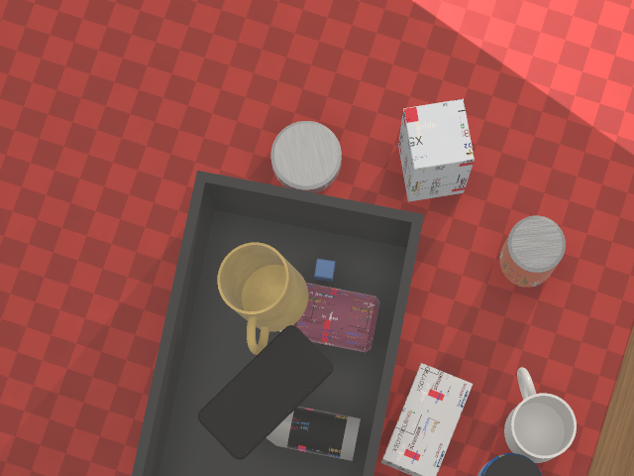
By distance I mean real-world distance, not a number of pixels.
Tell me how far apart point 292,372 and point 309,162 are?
27.8 cm

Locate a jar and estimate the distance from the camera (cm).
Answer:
(339,317), 220.5 cm

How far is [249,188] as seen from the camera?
2131 mm

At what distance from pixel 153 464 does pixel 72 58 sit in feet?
1.71

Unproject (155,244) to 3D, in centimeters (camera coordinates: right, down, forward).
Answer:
(-19.6, 0.8, 229.4)

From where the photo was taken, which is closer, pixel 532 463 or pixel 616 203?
pixel 532 463

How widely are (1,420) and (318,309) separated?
40.4cm

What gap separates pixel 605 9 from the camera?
92.08 inches

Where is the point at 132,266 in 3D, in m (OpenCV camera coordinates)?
(-0.223, 0.034, 2.290)

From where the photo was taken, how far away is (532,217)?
217.2cm

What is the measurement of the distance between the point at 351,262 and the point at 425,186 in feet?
0.45

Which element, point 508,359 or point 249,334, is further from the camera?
point 508,359

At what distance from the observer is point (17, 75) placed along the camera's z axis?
2.33 meters

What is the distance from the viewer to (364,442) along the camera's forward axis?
2247mm

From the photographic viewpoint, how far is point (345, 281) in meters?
2.28

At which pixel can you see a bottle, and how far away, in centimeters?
[318, 433], 219.9 centimeters

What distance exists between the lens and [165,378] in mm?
2123

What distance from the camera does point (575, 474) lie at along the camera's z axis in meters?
2.24

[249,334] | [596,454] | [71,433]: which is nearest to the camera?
[249,334]
